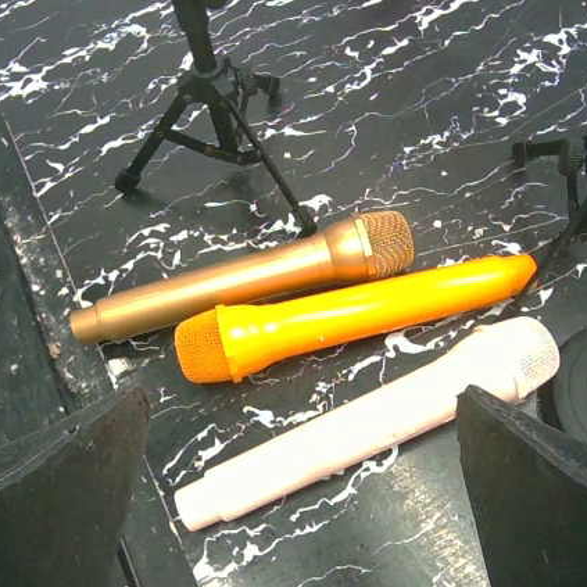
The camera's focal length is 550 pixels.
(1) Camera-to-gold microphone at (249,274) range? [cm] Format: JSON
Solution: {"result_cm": 35.9}
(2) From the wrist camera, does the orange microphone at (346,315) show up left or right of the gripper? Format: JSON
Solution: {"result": "right"}
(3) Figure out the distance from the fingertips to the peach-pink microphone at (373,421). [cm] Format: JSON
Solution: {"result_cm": 16.5}
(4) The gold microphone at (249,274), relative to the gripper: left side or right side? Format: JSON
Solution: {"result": "left"}
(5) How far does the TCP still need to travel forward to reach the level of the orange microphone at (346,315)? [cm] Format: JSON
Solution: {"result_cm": 14.3}
